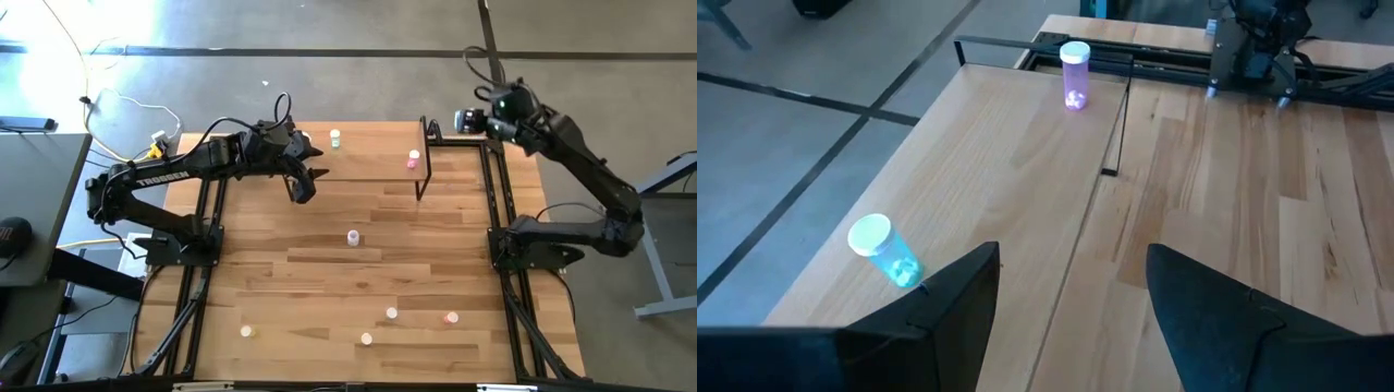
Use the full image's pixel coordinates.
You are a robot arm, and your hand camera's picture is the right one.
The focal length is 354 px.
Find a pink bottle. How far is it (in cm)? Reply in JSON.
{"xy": [1075, 74], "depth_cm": 33.3}
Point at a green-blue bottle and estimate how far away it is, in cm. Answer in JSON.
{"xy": [882, 251], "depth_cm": 21.4}
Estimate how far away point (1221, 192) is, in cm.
45.8
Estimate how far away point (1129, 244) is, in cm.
42.5
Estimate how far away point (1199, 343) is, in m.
0.08
